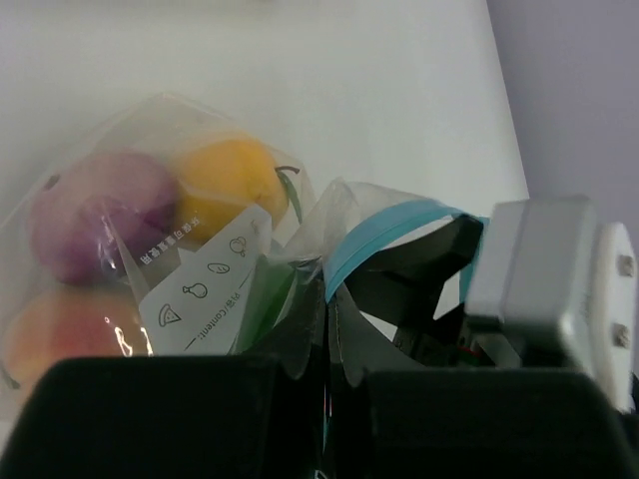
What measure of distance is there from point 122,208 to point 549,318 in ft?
0.685

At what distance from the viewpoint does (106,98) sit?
258 mm

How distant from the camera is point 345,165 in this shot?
0.378 metres

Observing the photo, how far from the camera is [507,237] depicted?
0.331 ft

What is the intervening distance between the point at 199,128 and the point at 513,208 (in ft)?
0.789

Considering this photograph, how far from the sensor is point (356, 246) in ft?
0.464

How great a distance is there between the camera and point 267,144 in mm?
327

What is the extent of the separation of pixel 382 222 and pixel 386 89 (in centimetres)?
32.3

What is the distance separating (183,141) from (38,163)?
0.086 meters

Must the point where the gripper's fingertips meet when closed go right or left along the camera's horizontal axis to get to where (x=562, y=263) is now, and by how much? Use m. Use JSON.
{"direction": "right", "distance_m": 0.053}

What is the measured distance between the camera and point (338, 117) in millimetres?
380

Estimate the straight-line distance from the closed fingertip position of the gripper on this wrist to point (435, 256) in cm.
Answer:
5.1

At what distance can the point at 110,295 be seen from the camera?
20.6cm

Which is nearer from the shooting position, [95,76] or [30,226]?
[30,226]

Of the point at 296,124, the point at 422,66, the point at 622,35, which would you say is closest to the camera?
the point at 296,124

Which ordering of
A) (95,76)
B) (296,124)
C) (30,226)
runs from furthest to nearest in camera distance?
(296,124) → (95,76) → (30,226)

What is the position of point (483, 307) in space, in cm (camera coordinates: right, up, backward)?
(3.8, -1.6, -9.4)

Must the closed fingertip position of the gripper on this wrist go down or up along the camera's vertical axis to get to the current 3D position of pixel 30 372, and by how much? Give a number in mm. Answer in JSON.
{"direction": "down", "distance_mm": 50}

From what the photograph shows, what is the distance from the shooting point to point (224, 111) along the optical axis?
30.8 cm

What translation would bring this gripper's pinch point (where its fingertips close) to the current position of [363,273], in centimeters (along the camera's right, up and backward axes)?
(1.8, 0.3, -4.1)

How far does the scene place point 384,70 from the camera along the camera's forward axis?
0.428 m

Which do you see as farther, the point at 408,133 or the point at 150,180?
the point at 408,133

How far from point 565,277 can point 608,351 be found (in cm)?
1.7

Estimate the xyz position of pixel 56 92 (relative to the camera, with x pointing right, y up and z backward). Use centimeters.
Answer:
(-16.8, 9.3, -24.2)

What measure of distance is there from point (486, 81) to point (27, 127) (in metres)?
0.551

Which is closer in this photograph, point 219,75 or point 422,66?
point 219,75

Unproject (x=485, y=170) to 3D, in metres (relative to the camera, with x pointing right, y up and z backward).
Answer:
(0.219, 0.095, -0.528)
